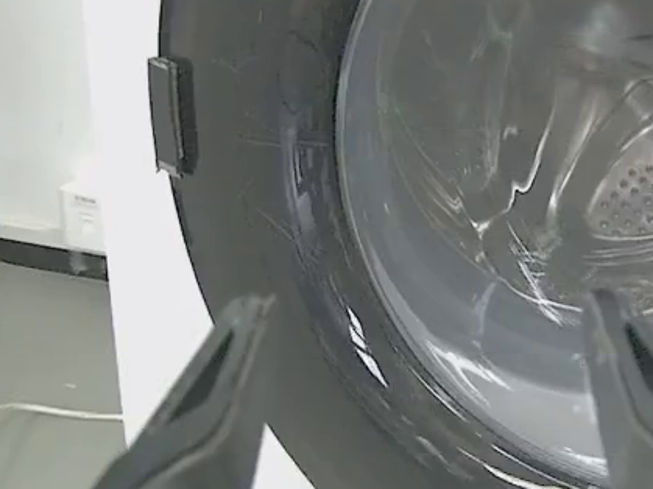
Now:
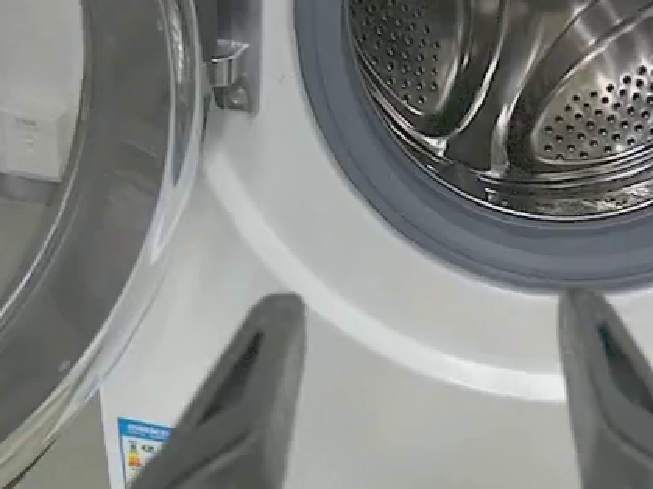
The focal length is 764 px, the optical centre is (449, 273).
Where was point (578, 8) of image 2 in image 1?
[632, 81]
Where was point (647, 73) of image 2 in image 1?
out of view
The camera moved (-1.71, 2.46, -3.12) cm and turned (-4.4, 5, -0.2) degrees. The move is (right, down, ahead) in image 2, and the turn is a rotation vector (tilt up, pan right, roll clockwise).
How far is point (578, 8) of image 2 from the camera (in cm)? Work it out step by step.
In image 1: (632, 81)
Lens distortion: small
Corrected for the turn = (632, 81) rotated by (4.4, -5, 0.2) degrees = (567, 22)
Shift in y = 22 - 8 = 14 px
Pixels from centre = 22 - 273 = -251 px
Depth = (focal length * move down - pixels from centre * move ahead) / shift = (764 * 2.46 - (-251) * (-3.12)) / 14 = (1879.44 - 783.12) / 14 = 1096.32 / 14 = 78.3 cm
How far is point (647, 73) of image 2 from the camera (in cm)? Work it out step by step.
In image 1: out of view, so can't triangulate
Depth ≈ 77.9 cm
